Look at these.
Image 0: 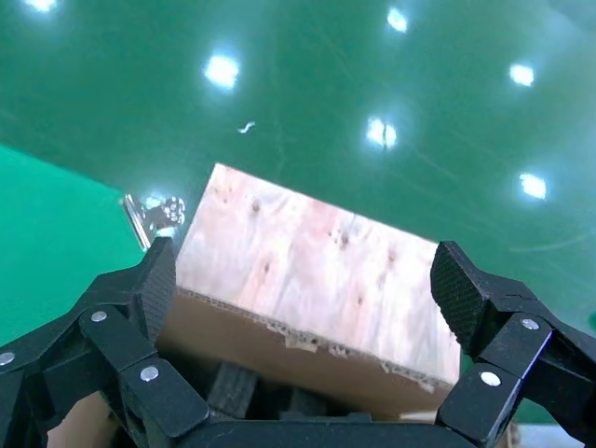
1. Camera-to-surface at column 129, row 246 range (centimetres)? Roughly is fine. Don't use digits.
forty-seven centimetres
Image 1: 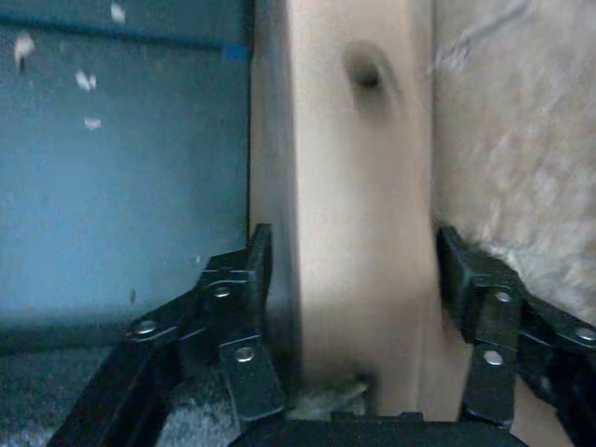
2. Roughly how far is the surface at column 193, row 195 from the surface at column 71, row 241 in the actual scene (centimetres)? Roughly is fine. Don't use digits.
seven centimetres
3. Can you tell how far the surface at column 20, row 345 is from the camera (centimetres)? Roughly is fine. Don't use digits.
twenty-two centimetres
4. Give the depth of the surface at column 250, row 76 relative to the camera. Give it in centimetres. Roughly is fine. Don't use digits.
twenty-four centimetres
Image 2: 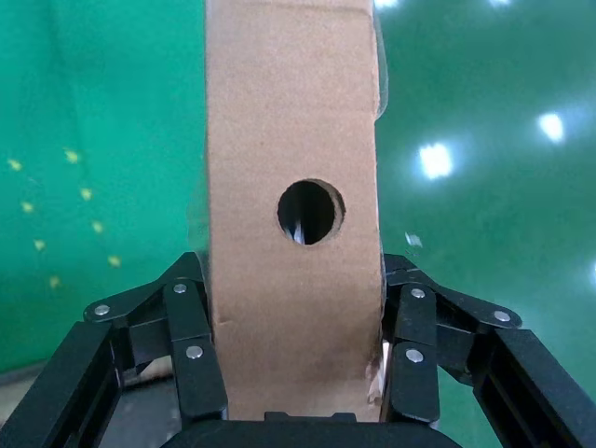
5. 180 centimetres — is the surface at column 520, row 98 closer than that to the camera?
yes
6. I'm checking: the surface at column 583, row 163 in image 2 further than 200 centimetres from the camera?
no
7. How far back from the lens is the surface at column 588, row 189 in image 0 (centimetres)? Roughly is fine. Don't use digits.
seventy-one centimetres
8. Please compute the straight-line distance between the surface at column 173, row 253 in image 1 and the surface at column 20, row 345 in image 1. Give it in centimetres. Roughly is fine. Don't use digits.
nine centimetres
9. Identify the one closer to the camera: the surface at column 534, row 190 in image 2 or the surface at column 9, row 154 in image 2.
the surface at column 9, row 154 in image 2
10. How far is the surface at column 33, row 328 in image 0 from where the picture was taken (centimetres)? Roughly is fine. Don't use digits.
forty-one centimetres
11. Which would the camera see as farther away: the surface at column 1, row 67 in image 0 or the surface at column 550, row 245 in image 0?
the surface at column 550, row 245 in image 0
